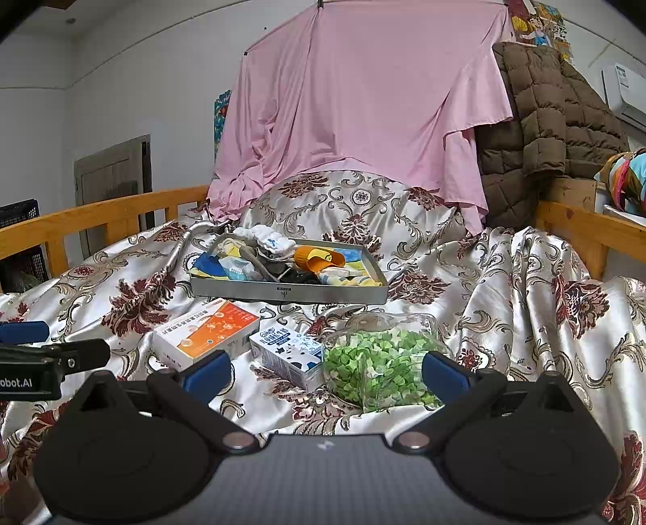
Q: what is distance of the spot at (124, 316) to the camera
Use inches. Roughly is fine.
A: Around 14 inches.
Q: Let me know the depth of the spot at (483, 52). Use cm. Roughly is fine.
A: Around 65 centimeters.
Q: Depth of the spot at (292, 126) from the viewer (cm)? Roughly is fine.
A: Around 112 centimeters.
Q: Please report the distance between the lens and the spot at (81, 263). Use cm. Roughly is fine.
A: Around 43 centimeters.
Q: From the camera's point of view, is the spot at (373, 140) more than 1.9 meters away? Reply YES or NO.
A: NO.
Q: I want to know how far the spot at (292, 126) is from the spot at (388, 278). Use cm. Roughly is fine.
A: Around 87 centimeters.
